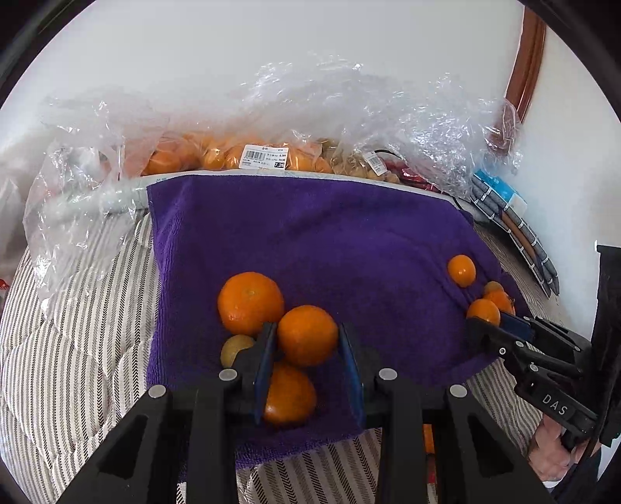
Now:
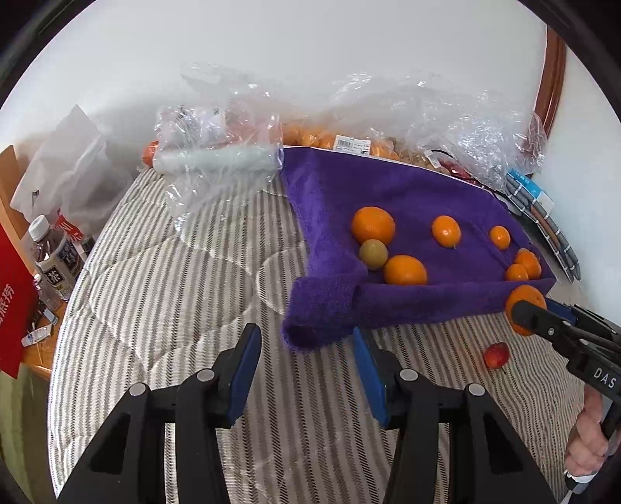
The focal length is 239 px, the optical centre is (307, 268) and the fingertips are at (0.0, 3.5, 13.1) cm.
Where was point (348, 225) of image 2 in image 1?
[215, 303]
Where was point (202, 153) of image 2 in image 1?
[63, 210]
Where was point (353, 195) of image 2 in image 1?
[242, 238]
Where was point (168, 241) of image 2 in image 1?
[44, 326]
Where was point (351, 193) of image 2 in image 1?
[239, 236]
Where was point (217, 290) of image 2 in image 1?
[79, 395]
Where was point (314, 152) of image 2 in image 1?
[193, 182]
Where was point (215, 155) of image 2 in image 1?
[77, 209]
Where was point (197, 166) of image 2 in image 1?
[55, 232]
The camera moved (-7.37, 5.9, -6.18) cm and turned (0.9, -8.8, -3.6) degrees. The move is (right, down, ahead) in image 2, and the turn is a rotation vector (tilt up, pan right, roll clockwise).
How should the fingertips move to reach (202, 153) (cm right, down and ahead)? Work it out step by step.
Same point in image 1: (63, 210)
Lens distortion: too large to triangulate
Estimated depth ≈ 20.5 cm
Right of the camera ≈ -10.6 cm
Down from the camera ≈ -11.7 cm
From the fingertips = (right, down, depth) - fingertips = (-10.6, -11.7, 20.5) - (0.0, 3.5, 13.1) = (-10.6, -15.2, 7.4) cm
Between the fingers? no
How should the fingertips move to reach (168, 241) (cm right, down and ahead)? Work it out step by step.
Same point in image 1: (44, 326)
Lens distortion: too large to triangulate
Estimated depth ≈ 18.9 cm
Right of the camera ≈ -12.5 cm
Down from the camera ≈ -2.5 cm
From the fingertips = (right, down, depth) - fingertips = (-12.5, -2.5, 18.9) - (0.0, 3.5, 13.1) = (-12.5, -6.0, 5.8) cm
Between the fingers? no
